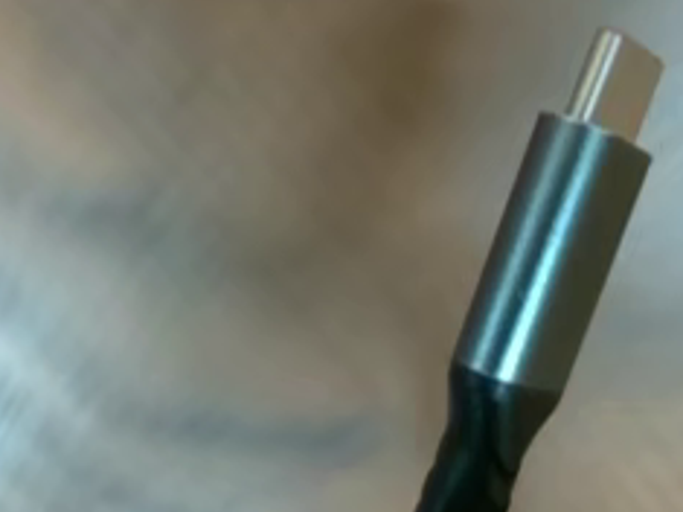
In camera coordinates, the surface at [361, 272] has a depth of 11.3 cm.
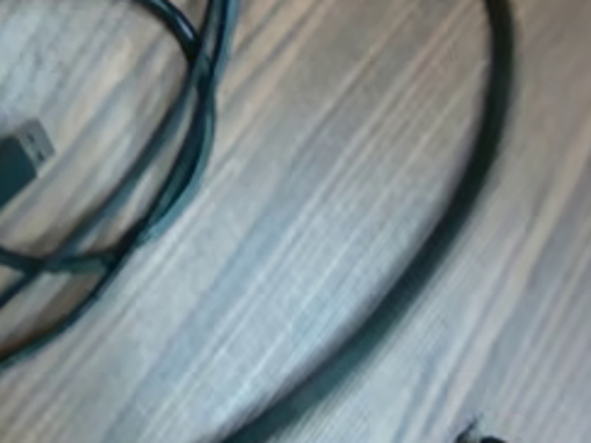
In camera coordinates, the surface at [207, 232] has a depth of 25.8 cm.
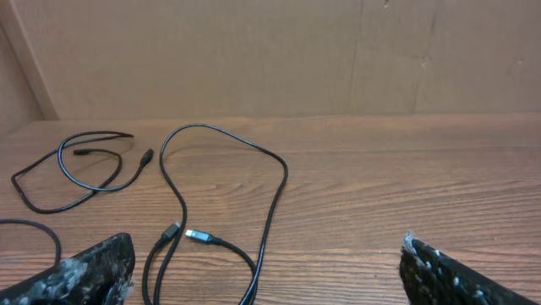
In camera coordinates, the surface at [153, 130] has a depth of 57.4 cm.
